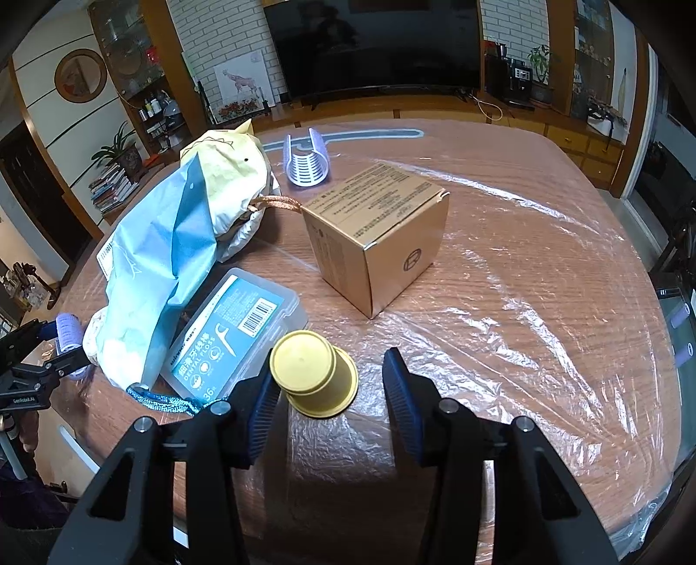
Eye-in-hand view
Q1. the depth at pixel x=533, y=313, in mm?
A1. Maybe 128 millimeters.

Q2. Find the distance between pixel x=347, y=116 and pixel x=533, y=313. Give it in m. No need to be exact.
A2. They're about 1.55 meters apart.

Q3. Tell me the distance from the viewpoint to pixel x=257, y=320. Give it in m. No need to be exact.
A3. Around 0.13 meters.

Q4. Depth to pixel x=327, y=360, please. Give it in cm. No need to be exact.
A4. About 10 centimeters.

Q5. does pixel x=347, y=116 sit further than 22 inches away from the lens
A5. yes

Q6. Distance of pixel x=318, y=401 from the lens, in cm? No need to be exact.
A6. About 10 centimeters from the camera.

